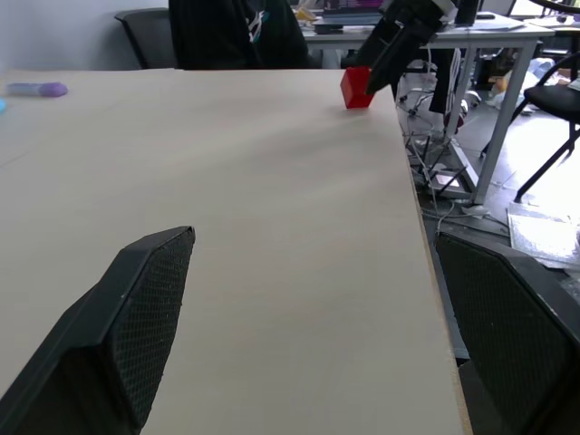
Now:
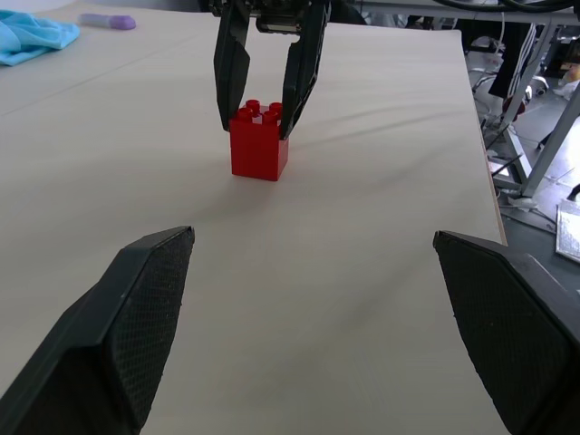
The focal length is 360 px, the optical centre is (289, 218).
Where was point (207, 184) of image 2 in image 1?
hidden
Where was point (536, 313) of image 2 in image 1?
on the gripper
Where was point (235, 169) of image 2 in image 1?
hidden
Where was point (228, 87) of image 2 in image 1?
moved
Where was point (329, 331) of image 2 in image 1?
out of view
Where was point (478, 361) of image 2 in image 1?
on the gripper
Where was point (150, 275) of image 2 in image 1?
on the gripper
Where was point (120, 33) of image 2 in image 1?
[52, 99]
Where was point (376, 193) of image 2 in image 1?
[312, 262]
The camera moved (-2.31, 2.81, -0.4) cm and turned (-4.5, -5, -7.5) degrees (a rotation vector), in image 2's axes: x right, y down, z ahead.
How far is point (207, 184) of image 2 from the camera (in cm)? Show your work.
In image 1: hidden, so can't triangulate
Depth ≈ 22.8 cm
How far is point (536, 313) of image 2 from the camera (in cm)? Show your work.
In image 1: it moves with the camera, so can't triangulate
Depth ≈ 6.3 cm
